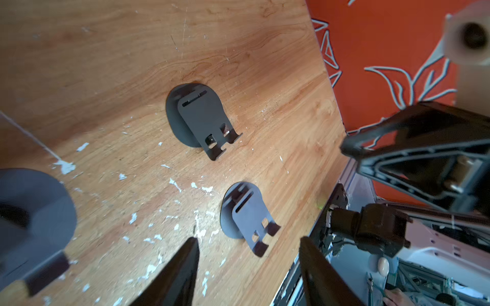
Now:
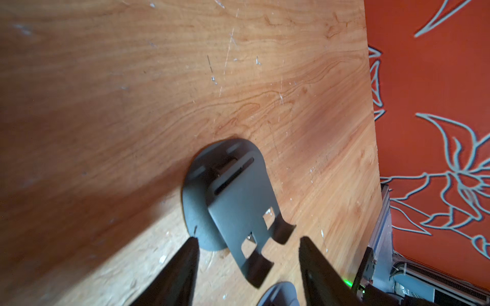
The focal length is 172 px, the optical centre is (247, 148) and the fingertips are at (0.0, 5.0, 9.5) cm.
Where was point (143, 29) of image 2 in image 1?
[133, 24]
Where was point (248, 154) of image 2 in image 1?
[202, 88]
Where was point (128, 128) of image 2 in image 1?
[133, 73]
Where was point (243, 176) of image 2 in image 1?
[200, 100]
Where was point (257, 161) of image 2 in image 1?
[209, 93]
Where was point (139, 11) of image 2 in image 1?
[130, 16]
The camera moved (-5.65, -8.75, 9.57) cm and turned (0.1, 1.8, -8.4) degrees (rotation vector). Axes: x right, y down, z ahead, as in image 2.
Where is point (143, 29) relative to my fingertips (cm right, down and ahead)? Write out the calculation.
Match in image 1: (133, 24)
Lens distortion: small, but non-square pixels can throw off triangulation
Depth ≈ 9.9 cm
Right of the camera ≈ -6.1 cm
Down from the camera ≈ -6.4 cm
From the fingertips = (right, down, depth) - fingertips = (-6.1, -6.4, 9.9) - (0.0, 5.0, 9.5) = (-6.1, -11.4, 0.4) cm
Between the fingers? no
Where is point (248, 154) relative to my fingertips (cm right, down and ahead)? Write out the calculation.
Match in image 1: (202, 88)
Lens distortion: small, but non-square pixels can throw off triangulation
Depth ≈ 13.4 cm
Right of the camera = (x - centre x) · depth / focal length = (248 - 247) · 13.4 / 172 = 0.1 cm
Down from the camera = (y - centre y) · depth / focal length = (154 - 148) · 13.4 / 172 = 0.5 cm
From the fingertips = (right, down, depth) - fingertips = (0.1, 0.5, 13.4) - (0.0, 5.0, 9.5) = (0.1, -4.5, 3.9) cm
Between the fingers? no
